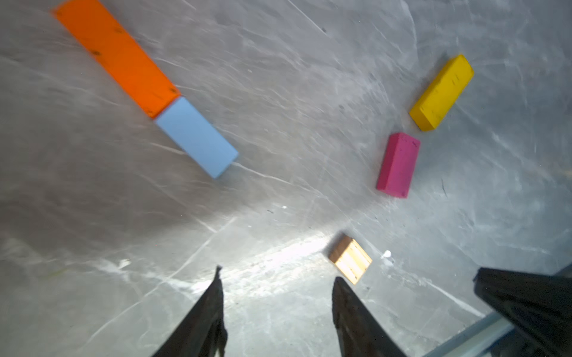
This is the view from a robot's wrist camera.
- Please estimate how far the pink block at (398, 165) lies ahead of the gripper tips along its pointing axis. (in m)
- 0.128 m
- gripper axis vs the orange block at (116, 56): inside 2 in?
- No
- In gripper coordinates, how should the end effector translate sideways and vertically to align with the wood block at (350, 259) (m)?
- 0.067 m right / 0.066 m down
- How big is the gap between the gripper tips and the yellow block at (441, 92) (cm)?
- 26.1 cm
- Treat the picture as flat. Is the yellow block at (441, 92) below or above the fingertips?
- Above
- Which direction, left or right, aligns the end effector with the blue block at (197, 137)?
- Left
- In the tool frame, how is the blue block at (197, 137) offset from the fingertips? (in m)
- 0.066 m left / 0.042 m up / 0.091 m forward
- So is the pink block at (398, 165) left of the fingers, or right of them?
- Right
